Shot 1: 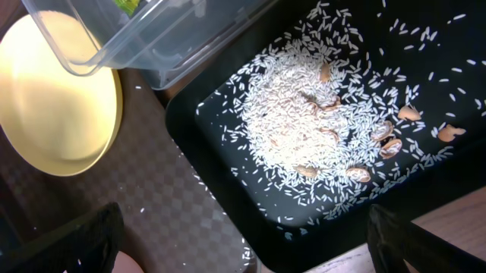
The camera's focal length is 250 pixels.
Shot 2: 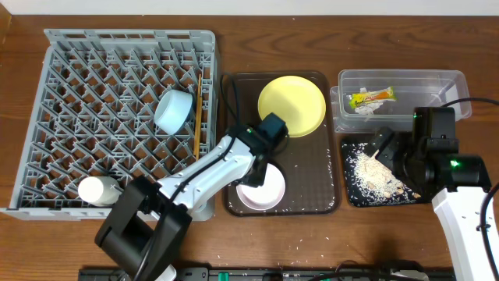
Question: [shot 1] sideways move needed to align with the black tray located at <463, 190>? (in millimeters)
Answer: Right: 151 millimetres

